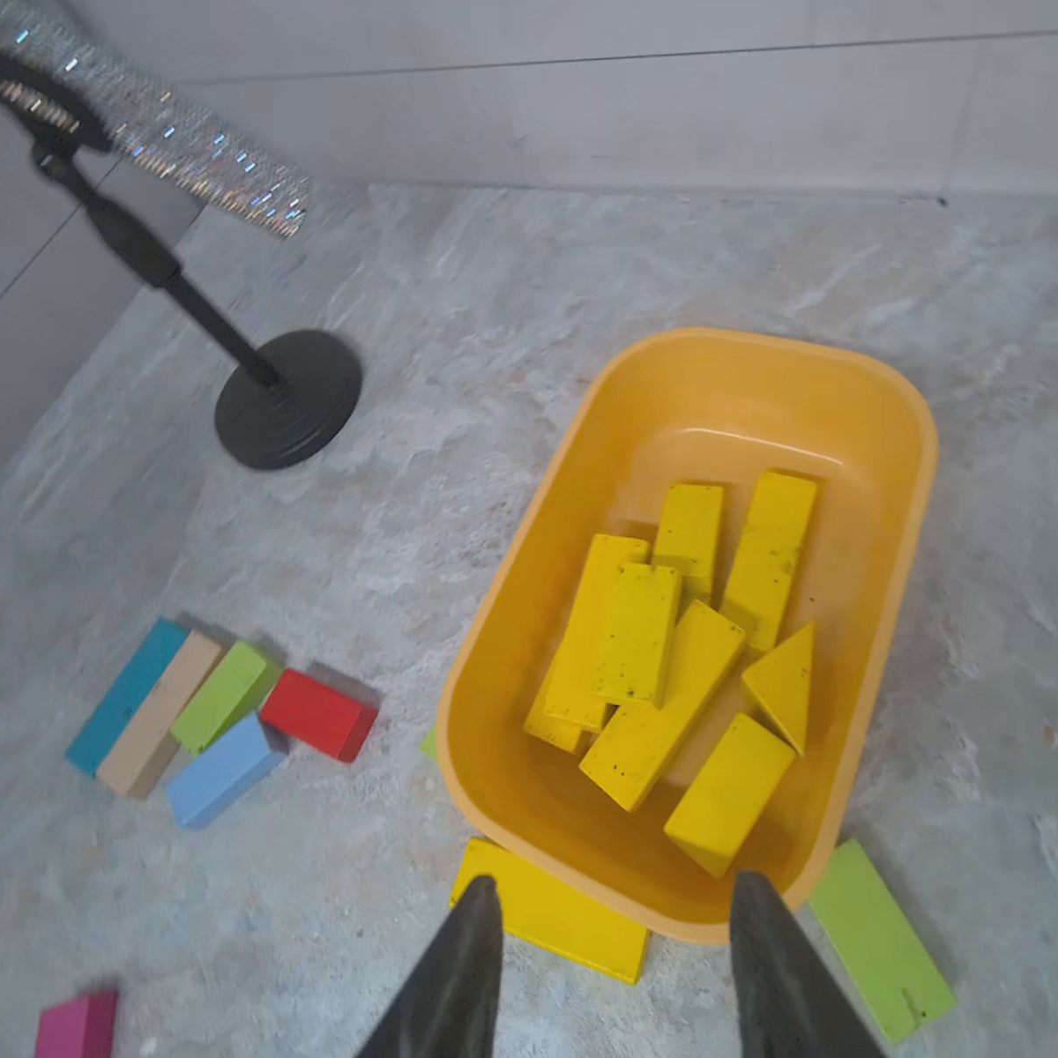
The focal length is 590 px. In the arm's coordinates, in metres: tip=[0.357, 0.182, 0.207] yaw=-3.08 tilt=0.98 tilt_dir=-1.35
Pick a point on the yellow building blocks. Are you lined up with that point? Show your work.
Yellow building blocks: at (652, 658)
Spot straight below the gripper: (707, 901)
Gap right in the picture ≈ -0.020 m
Gap up in the picture ≈ 0.088 m
Picture right, in the arm's axes = (cos(yaw), sin(yaw)) = (cos(-3.08), sin(-3.08)) = (-0.998, -0.062)
Picture up, in the arm's axes = (-sin(yaw), cos(yaw)) = (0.062, -0.998)
Move = gap right · picture right + gap up · picture up = -0.020 · (-0.998, -0.062) + 0.088 · (0.062, -0.998) = (0.025, -0.087) m
New position = tip + move = (0.357, 0.182) + (0.025, -0.087) = (0.382, 0.095) m
Length of the move = √(0.025² + (-0.087)²) = 0.091 m
Lined up (within 0.02 m)? 0.091 ≥ 0.02, so no
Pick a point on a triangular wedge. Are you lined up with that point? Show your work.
Triangular wedge: at (786, 681)
Spot straight below the gripper: (707, 901)
Gap right in the picture ≈ 0.038 m
Gap up in the picture ≈ 0.080 m
Picture right, in the arm's axes = (cos(yaw), sin(yaw)) = (cos(-3.08), sin(-3.08)) = (-0.998, -0.062)
Picture up, in the arm's axes = (-sin(yaw), cos(yaw)) = (0.062, -0.998)
Move = gap right · picture right + gap up · picture up = 0.038 · (-0.998, -0.062) + 0.080 · (0.062, -0.998) = (-0.033, -0.082) m
New position = tip + move = (0.357, 0.182) + (-0.033, -0.082) = (0.324, 0.100) m
Length of the move = √((-0.033)² + (-0.082)²) = 0.088 m
Lined up (within 0.02 m)? 0.088 ≥ 0.02, so no
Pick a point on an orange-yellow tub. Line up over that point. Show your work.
Orange-yellow tub: at (747, 339)
Spot straight below the gripper: (707, 901)
Gap right in the picture ≈ 0.036 m
Gap up in the picture ≈ 0.234 m
Picture right, in the arm's axes = (cos(yaw), sin(yaw)) = (cos(-3.08), sin(-3.08)) = (-0.998, -0.062)
Picture up, in the arm's axes = (-sin(yaw), cos(yaw)) = (0.062, -0.998)
Move = gap right · picture right + gap up · picture up = 0.036 · (-0.998, -0.062) + 0.234 · (0.062, -0.998) = (-0.021, -0.236) m
New position = tip + move = (0.357, 0.182) + (-0.021, -0.236) = (0.336, -0.054) m
Length of the move = √((-0.021)² + (-0.236)²) = 0.237 m
Already lined up (within 0.02 m)? 0.237 ≥ 0.02, so no
